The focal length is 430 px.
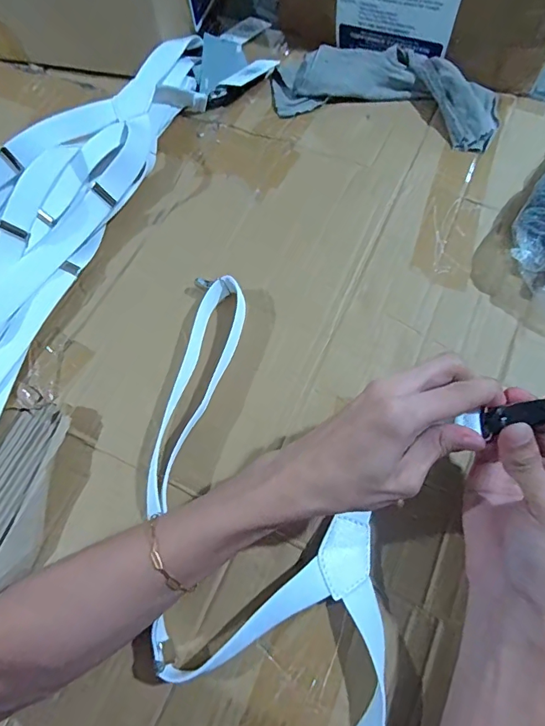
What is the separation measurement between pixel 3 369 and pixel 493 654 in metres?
0.420

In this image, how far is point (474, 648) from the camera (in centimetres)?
25.4

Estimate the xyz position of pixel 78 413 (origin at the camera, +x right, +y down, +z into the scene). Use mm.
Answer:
(-168, 43, 373)

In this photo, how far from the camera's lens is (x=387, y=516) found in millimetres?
329

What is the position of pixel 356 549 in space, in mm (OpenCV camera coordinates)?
(61, 137, 315)

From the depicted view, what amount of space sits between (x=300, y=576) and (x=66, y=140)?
456 mm

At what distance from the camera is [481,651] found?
0.250 meters

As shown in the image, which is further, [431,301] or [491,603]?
[431,301]

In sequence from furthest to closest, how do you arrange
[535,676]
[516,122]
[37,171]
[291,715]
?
[516,122] > [37,171] > [291,715] > [535,676]

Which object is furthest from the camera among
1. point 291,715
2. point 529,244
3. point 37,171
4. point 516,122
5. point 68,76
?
point 68,76

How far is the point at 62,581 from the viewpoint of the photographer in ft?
0.875

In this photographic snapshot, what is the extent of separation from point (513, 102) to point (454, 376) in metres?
0.454

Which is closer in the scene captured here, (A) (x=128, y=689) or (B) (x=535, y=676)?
(B) (x=535, y=676)

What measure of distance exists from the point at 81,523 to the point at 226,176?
36.5 centimetres

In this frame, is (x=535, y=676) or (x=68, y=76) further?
(x=68, y=76)

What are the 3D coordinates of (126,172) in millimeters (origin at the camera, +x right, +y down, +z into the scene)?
(-143, -187, 421)

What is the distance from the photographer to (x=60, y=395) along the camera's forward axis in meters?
0.382

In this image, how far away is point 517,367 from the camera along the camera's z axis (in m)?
0.368

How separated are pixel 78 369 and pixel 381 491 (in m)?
0.289

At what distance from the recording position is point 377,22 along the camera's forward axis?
1.702 feet

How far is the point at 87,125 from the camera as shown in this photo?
441 millimetres

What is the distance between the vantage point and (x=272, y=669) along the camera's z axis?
0.298 meters

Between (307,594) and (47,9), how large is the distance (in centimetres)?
67.5
